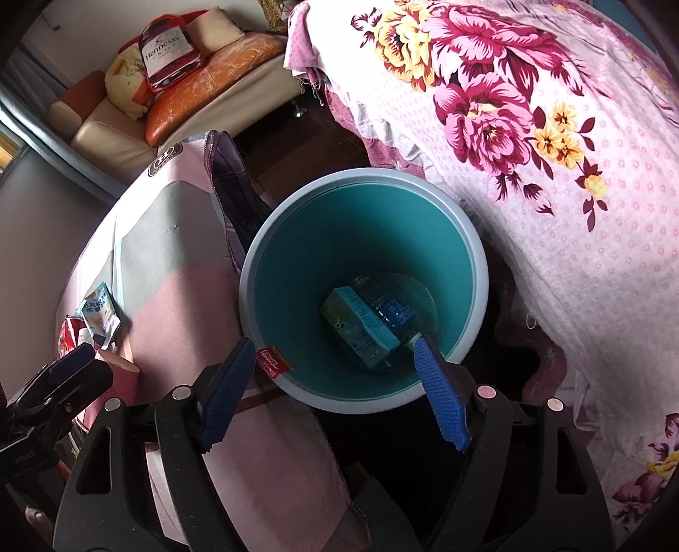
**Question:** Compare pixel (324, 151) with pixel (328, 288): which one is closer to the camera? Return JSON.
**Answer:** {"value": "pixel (328, 288)"}

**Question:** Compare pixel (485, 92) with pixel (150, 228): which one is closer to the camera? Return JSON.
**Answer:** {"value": "pixel (485, 92)"}

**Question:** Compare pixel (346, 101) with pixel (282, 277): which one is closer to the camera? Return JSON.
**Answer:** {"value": "pixel (282, 277)"}

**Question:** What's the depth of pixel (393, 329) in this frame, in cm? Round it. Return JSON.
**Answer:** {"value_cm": 39}

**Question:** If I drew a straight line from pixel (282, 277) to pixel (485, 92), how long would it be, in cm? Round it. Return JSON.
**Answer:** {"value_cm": 30}

